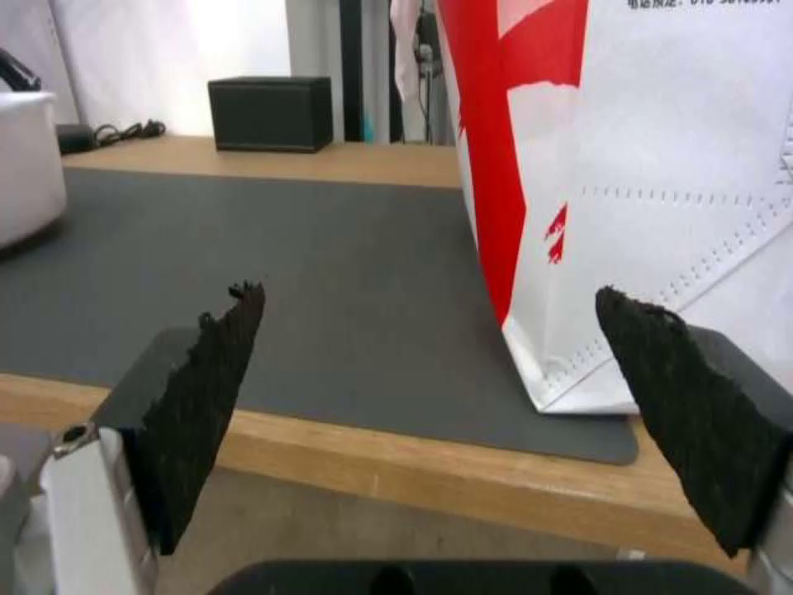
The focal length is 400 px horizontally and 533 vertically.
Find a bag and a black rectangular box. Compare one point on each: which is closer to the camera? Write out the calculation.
Bag: pixel (626, 139), depth ≈ 18.9 cm
Black rectangular box: pixel (260, 112), depth ≈ 74.0 cm
Comparison: 18.9 < 74.0
Closer to the camera: bag
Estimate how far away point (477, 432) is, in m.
0.224
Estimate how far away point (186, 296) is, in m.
0.345
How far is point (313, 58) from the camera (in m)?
0.923
